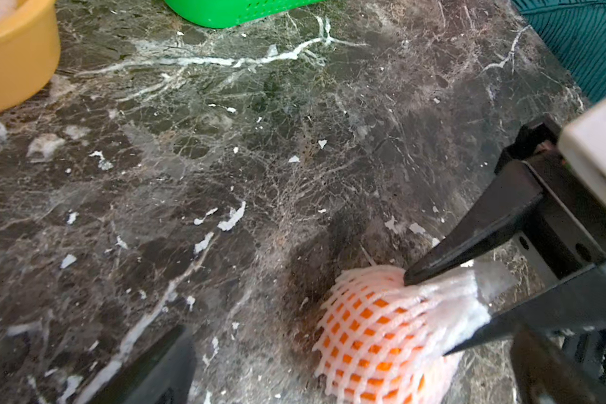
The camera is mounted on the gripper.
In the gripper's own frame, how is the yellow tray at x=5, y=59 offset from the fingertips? 146 millimeters to the left; 59 millimeters up; 79 millimeters forward.
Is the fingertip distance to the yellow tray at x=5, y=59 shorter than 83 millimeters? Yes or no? No.
